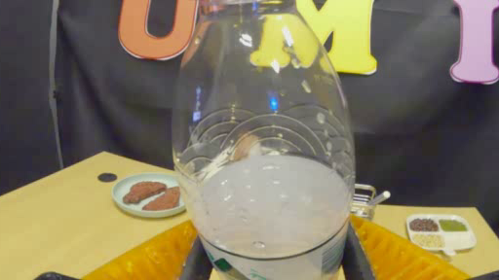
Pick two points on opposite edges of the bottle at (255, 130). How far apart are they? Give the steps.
Physical size ≈ 5.6 cm
Edges: (173, 142), (347, 118)
Size in the image = √((347 − 173)² + (142 − 118)²) = 176 px
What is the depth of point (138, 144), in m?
1.012
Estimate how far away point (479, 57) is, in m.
0.764
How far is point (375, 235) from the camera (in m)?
0.120
